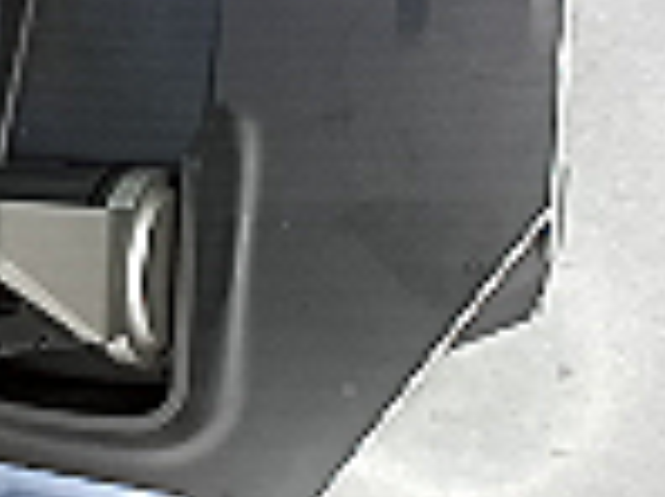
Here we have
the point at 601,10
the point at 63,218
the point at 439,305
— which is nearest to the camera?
the point at 63,218

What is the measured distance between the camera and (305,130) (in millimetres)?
401

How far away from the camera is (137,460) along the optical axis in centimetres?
40.0

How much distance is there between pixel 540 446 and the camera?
0.67 metres

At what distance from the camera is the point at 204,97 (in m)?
0.42

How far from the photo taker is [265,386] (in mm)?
391

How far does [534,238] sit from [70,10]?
0.38 m

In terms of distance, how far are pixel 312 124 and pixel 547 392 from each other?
43.3cm

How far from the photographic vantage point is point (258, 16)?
1.343 feet

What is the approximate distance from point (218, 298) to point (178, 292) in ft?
0.10

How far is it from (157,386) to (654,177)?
533mm

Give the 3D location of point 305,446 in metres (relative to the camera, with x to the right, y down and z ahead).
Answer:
(-0.018, 0.126, 0.382)

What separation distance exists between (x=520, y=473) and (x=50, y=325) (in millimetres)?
548

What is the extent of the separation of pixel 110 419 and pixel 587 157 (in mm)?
538

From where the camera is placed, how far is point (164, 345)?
365 mm

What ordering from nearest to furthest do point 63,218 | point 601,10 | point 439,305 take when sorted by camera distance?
point 63,218, point 439,305, point 601,10

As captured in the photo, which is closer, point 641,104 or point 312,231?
point 312,231

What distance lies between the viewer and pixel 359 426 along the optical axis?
37.5cm

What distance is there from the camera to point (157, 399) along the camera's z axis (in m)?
0.39

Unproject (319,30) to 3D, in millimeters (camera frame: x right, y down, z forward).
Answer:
(-10, -145, 407)

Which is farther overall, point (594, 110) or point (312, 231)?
point (594, 110)

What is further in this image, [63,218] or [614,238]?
[614,238]

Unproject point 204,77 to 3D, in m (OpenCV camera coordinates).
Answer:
(-0.092, -0.123, 0.429)
